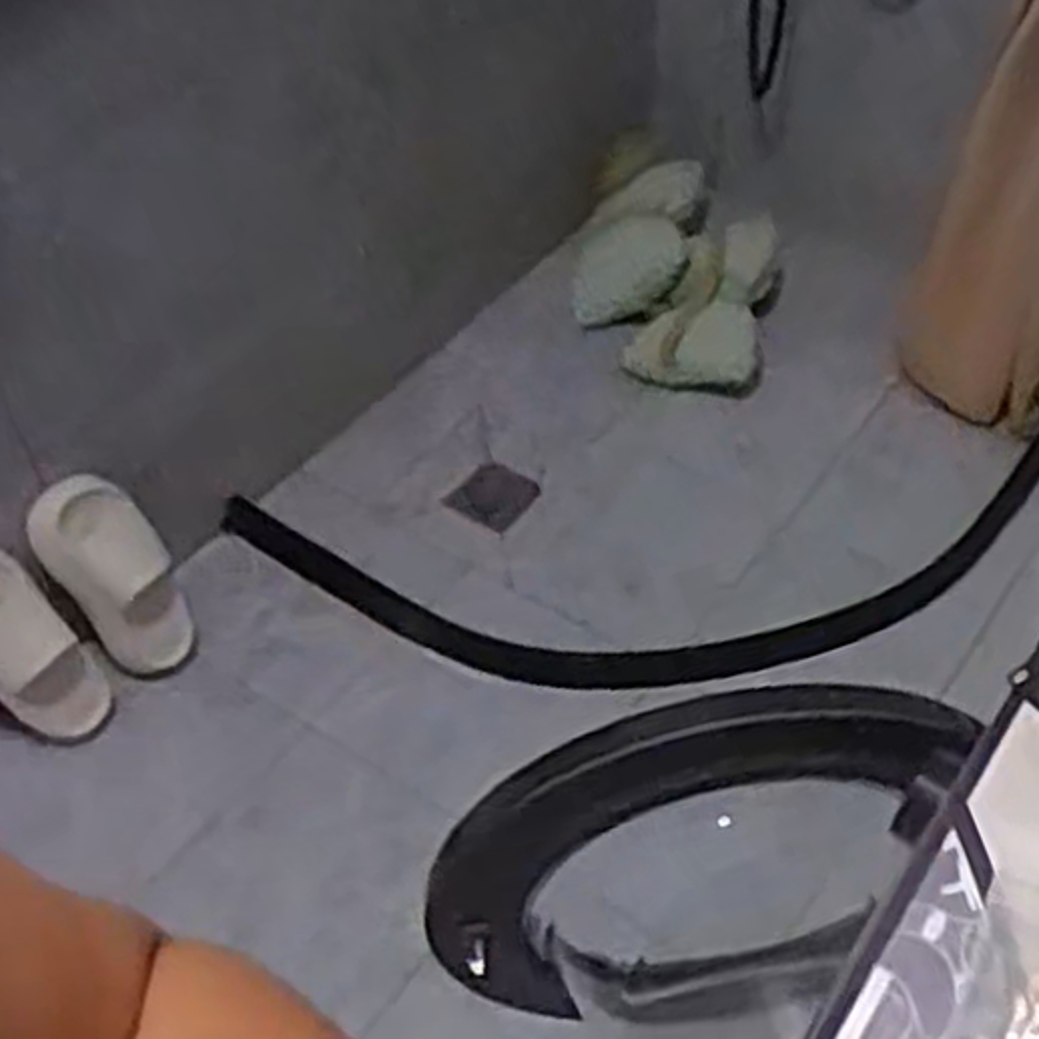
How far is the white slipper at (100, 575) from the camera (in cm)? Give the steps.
Edge pixels: (50, 484), (184, 662)
True span across the view ≈ 24.3 cm
Apparent span = √((184 - 50)² + (662 - 484)²) = 223 px
Focal length ≈ 1410 px
Distance = focal length · true span / apparent span = 1410 · 24.3 / 223 = 153.6 cm
